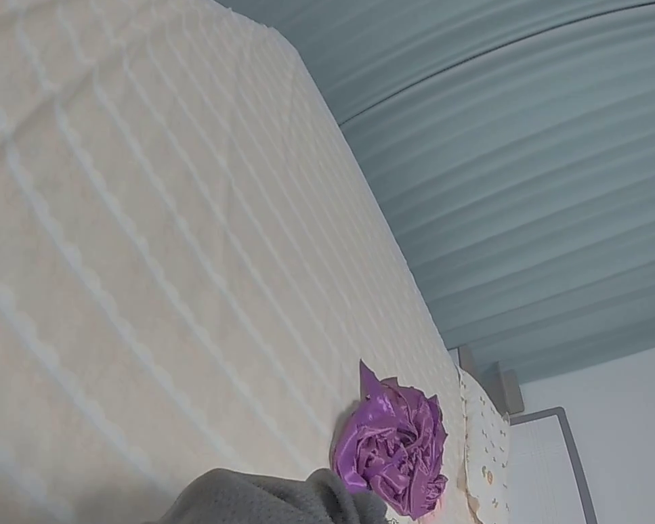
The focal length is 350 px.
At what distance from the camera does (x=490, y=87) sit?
1400 millimetres

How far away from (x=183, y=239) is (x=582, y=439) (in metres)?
1.789

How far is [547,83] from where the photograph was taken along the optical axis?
1.318 metres

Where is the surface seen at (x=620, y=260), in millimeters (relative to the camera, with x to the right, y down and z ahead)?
(1436, -89, 1437)

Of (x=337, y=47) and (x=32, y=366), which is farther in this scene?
(x=337, y=47)

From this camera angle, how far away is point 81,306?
0.885 ft

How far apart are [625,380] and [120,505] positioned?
2139mm

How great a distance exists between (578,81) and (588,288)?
3.233ft

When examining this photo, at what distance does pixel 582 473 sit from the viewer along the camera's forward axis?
3.549ft

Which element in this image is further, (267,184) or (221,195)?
(267,184)

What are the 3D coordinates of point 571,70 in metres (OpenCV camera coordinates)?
(0.996, -0.872, 1.265)

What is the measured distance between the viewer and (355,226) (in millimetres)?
1016

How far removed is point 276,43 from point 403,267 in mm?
907

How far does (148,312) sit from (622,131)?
73.14 inches

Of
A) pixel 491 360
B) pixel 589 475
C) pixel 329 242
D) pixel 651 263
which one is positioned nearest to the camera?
pixel 329 242

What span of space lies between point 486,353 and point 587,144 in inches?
47.38

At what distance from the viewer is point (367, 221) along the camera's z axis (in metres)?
1.145

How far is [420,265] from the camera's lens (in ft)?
5.780

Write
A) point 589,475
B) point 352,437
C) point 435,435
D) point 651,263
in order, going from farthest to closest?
point 651,263 → point 589,475 → point 435,435 → point 352,437

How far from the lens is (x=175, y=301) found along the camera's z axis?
1.198ft

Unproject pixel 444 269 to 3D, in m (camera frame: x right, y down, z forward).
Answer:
(0.588, 0.025, 1.737)

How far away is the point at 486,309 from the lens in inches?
68.73

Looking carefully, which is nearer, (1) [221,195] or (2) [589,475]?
(1) [221,195]
